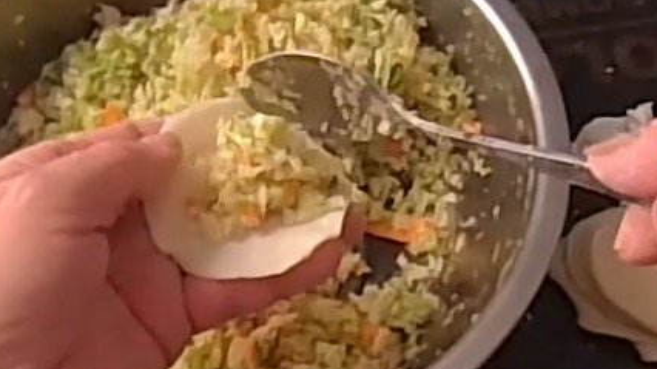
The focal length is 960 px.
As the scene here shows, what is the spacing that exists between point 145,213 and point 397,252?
138 millimetres

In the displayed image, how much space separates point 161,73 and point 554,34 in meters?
0.199

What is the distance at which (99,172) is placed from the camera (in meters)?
0.267

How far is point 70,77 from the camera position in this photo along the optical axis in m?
0.404

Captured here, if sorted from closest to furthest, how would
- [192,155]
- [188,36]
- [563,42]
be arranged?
1. [192,155]
2. [188,36]
3. [563,42]

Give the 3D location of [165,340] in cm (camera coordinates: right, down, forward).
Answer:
(-5.0, 4.7, 29.0)

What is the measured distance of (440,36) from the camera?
40.5 centimetres

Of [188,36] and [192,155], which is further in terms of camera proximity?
[188,36]

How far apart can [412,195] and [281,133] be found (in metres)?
0.130

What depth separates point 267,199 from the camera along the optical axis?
0.987 feet

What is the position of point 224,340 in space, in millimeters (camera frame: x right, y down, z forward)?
(-39, 57, 351)

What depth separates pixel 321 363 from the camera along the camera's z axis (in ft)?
1.149

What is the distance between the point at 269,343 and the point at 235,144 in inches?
3.39

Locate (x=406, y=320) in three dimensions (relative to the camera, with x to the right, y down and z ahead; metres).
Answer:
(0.030, 0.053, 0.379)

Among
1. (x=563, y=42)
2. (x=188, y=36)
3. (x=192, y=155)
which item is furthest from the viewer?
(x=563, y=42)

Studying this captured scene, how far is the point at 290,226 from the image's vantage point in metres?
0.304

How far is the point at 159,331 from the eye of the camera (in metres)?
0.290

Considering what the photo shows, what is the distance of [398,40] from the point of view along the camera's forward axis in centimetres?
38.6

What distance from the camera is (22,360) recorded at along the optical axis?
241mm

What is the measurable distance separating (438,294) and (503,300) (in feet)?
0.285

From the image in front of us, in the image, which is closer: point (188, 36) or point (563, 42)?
point (188, 36)
